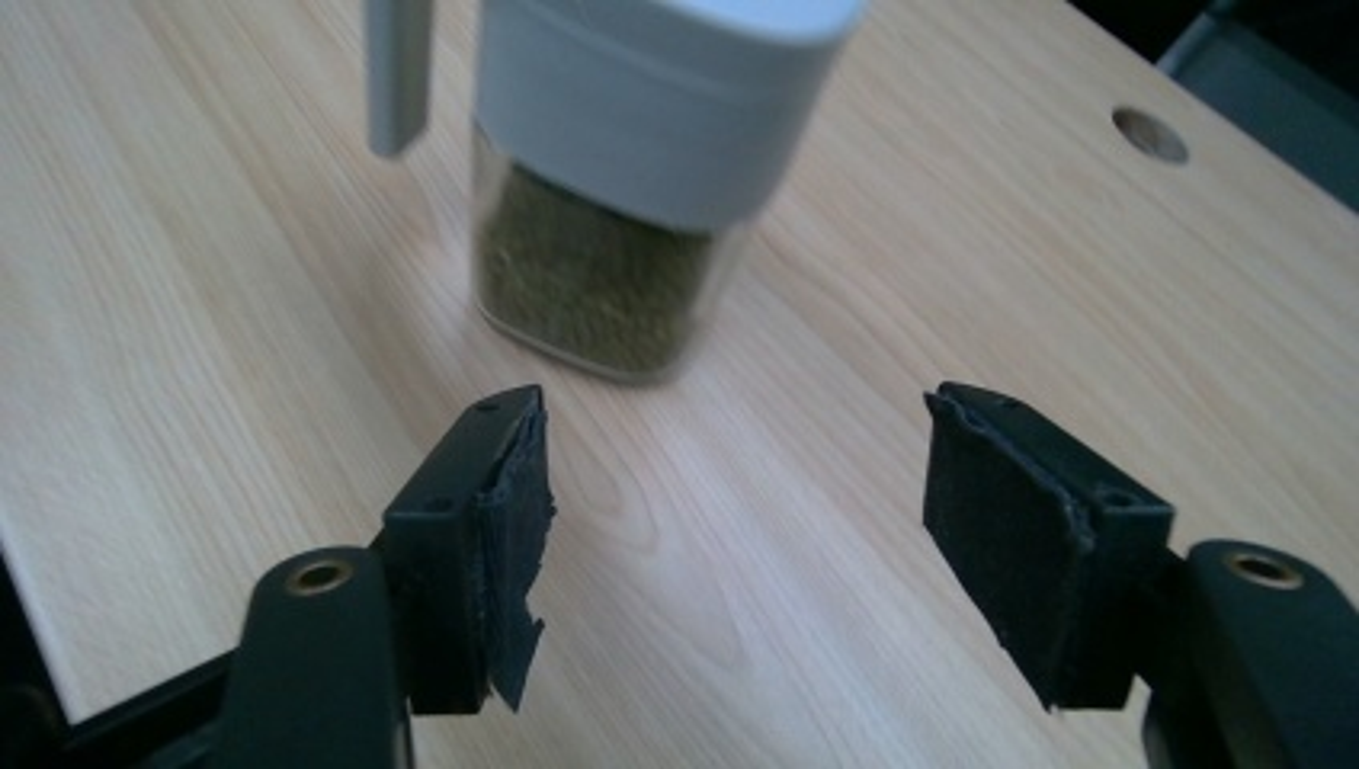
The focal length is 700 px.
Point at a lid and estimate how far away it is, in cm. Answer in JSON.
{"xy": [649, 94], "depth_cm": 13.3}
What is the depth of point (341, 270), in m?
0.206
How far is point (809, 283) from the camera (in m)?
0.255
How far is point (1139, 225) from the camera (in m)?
0.341
